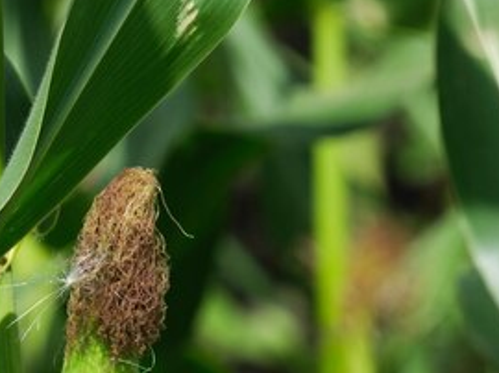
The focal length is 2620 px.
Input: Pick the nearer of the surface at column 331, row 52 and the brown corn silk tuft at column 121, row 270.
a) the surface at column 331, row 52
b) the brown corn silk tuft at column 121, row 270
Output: b) the brown corn silk tuft at column 121, row 270
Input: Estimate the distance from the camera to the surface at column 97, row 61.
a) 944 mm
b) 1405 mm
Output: a) 944 mm
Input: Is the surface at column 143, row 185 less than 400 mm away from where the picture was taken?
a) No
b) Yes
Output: a) No
